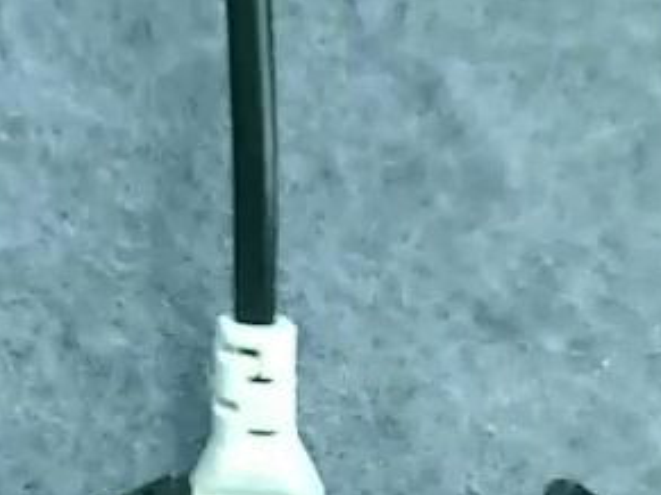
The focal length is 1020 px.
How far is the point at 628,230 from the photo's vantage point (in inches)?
5.35

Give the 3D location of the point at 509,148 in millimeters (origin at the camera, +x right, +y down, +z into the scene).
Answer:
(23, -13, 135)

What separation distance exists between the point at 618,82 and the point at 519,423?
46 mm

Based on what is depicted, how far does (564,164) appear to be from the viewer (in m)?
0.14

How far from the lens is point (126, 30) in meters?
0.13

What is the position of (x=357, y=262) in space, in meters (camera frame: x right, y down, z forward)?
(0.004, 0.002, 0.137)

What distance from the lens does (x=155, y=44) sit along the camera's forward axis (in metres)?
0.13

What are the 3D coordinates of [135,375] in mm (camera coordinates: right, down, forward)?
(-27, 18, 140)

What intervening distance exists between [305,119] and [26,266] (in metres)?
0.04

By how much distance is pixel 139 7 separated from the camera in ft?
0.44

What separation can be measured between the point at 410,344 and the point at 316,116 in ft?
0.11

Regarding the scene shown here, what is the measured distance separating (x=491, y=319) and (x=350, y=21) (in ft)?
0.14

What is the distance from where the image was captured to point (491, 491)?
0.14m

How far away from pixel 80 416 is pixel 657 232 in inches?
3.21

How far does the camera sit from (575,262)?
0.449 feet

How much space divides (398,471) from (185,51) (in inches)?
2.50

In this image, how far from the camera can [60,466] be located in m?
0.14

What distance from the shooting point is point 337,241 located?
0.14m
